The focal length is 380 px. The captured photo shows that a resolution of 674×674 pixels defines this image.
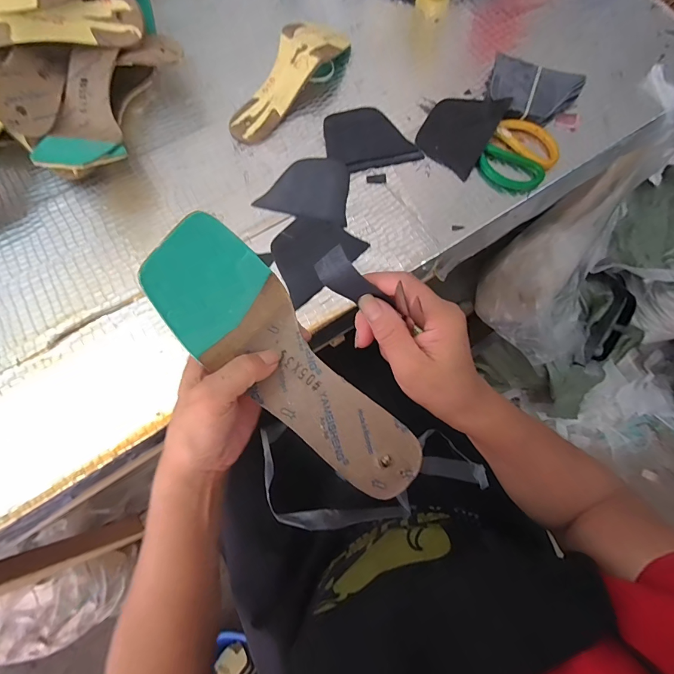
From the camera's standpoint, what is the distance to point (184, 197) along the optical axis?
18.51 inches

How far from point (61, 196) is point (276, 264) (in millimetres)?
286

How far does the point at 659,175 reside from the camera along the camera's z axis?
0.797 meters

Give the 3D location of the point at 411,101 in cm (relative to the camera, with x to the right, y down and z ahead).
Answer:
(10.3, -32.4, 51.7)

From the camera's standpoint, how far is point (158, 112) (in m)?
0.513

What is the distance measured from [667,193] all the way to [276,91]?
843 mm

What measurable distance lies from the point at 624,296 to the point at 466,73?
0.807 meters

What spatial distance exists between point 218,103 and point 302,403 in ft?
1.548

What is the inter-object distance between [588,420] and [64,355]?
1.261m

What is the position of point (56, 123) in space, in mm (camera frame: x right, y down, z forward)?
(-335, -254, 449)

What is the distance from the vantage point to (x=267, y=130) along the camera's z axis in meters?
0.499

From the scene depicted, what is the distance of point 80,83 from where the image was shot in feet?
1.513

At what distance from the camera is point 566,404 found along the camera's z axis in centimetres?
100.4

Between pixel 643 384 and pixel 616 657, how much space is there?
3.935 ft

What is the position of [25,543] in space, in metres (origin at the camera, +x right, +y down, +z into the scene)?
(-0.629, 0.417, 0.759)

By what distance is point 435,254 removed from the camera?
44.9cm

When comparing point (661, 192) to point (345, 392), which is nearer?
point (345, 392)

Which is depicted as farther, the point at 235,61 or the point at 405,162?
the point at 235,61

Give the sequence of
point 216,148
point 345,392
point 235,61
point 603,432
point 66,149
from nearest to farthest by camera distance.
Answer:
point 345,392 < point 66,149 < point 216,148 < point 235,61 < point 603,432

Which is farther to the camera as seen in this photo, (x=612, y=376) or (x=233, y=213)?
(x=612, y=376)

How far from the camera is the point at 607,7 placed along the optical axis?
1.880 feet

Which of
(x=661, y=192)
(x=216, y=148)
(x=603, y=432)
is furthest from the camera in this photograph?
(x=603, y=432)

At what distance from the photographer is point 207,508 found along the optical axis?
28.9 cm
